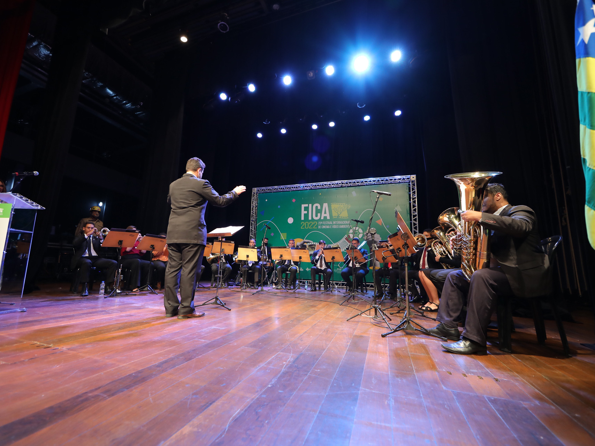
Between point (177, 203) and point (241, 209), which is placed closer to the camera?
point (177, 203)

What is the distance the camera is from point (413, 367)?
1.82 meters

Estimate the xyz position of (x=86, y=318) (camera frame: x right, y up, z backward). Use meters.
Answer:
(-2.23, -1.01, -2.66)

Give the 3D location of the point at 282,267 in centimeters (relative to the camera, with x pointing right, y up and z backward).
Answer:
(-53, -142, -852)

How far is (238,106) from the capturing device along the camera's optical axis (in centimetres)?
874

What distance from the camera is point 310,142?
10124mm

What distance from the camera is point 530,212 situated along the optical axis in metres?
2.33

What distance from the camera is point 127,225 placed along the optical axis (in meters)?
10.9

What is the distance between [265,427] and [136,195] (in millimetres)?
11851

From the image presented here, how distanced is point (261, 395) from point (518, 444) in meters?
1.01

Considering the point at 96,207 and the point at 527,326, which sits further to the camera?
the point at 96,207

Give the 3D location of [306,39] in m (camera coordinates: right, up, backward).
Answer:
(0.18, 4.18, -6.04)

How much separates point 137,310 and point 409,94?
818 cm

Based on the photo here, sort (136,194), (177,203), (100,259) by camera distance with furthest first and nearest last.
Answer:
(136,194) → (100,259) → (177,203)

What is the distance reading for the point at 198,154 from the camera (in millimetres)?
9480

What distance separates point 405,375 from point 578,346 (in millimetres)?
2184

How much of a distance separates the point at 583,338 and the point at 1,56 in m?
9.15

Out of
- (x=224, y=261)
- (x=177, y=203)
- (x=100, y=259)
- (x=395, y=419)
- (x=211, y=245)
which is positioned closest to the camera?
(x=395, y=419)

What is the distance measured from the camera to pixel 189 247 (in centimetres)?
301

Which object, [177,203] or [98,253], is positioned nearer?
[177,203]

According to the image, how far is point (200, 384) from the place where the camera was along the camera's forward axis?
4.31 feet

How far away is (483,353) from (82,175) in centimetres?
1131

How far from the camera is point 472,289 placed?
7.81 ft
